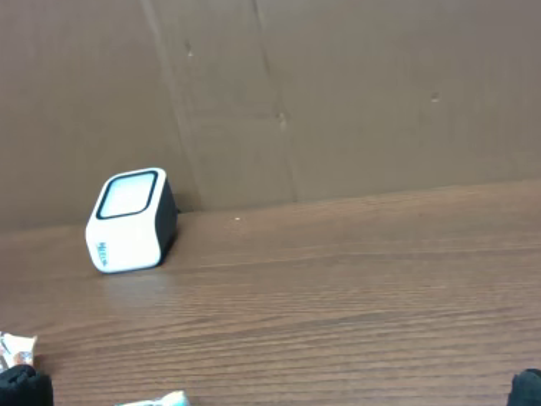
From the viewpoint of this photo, pixel (93, 366) is 41 centimeters away.
Along the camera's viewing axis, pixel (478, 170) is 57 centimeters out.
Between pixel (412, 56) and pixel (313, 208), the lens is nearest to pixel (412, 56).
The estimated depth of pixel (221, 128) from the camera is 64 centimeters.
From where the picture was taken, pixel (230, 159) is about 66 centimeters away.
From the lens, pixel (115, 36) is about 62 centimeters away.
